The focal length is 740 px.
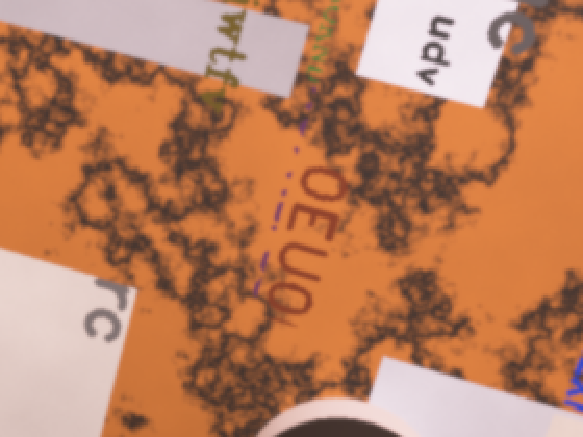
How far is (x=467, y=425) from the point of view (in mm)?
232

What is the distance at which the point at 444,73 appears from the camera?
0.22 metres

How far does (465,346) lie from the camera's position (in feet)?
0.75

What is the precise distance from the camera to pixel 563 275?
224mm

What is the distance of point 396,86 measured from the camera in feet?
0.72

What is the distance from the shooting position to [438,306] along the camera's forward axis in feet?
0.74

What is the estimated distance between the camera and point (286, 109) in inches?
8.66

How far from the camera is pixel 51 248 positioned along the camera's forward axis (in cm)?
22.9

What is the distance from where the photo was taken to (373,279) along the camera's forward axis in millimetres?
226
